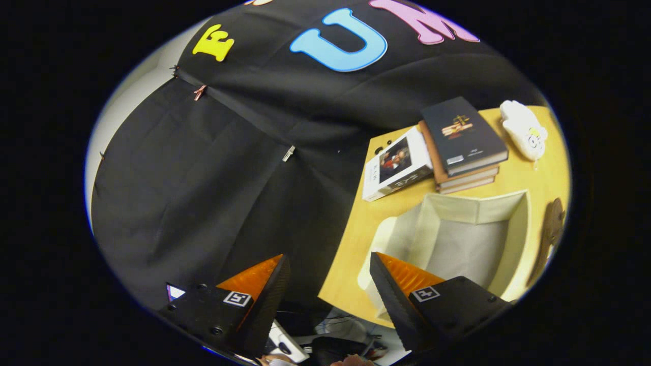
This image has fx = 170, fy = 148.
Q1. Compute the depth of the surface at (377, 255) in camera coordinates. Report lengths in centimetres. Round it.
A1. 13 cm

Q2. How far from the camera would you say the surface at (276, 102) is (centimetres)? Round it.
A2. 68 cm

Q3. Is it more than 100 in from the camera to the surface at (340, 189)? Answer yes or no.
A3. no

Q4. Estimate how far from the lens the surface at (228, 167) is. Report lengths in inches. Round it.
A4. 28 in

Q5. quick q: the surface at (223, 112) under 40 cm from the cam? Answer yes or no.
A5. no

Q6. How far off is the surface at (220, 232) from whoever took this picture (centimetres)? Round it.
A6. 64 cm

